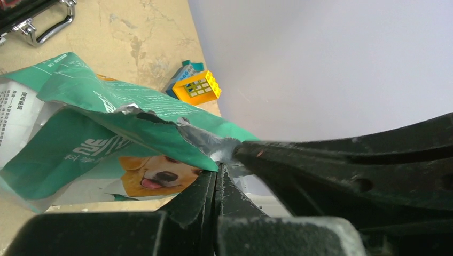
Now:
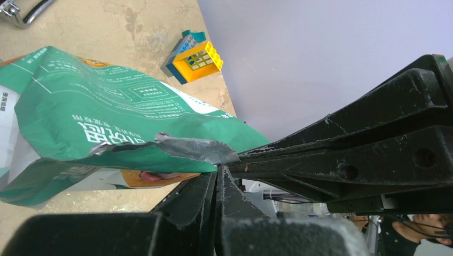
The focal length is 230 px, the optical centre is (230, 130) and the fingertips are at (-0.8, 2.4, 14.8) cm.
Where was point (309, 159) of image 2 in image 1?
[324, 164]
